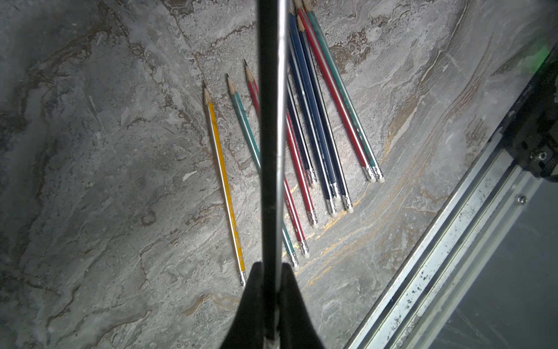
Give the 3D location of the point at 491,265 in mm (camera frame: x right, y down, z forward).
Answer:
(260, 113, 234)

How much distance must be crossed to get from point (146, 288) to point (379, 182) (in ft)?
0.815

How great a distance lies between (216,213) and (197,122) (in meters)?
0.081

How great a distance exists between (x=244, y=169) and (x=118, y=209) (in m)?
0.115

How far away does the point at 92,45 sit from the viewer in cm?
15.9

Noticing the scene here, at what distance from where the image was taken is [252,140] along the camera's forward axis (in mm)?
180

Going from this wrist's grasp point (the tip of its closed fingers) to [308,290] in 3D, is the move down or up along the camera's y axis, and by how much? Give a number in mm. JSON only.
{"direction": "down", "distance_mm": 74}

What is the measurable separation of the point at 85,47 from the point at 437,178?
0.357 m

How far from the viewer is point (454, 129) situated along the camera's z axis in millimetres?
215

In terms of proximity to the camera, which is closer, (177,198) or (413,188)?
(177,198)

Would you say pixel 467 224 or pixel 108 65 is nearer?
pixel 108 65

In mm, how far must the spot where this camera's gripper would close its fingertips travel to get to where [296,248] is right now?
112

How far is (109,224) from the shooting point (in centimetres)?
17.3

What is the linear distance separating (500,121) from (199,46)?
33.2 cm

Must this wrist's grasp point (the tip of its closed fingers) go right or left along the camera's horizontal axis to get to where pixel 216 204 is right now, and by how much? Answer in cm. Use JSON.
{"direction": "left", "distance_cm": 5.5}

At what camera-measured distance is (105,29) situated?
0.159 metres

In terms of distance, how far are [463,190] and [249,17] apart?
0.943ft

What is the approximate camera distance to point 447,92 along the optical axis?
20.9 centimetres

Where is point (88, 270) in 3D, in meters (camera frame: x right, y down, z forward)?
(-0.166, 0.088, 0.174)

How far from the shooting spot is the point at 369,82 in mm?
195

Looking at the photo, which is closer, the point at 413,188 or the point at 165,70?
the point at 165,70

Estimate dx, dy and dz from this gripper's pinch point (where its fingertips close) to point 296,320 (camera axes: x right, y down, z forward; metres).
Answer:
(0.007, -0.005, -0.034)

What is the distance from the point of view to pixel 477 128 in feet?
0.718

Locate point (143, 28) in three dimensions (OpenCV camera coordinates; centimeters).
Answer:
(-11.0, -10.7, 16.3)

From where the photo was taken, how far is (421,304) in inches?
9.00
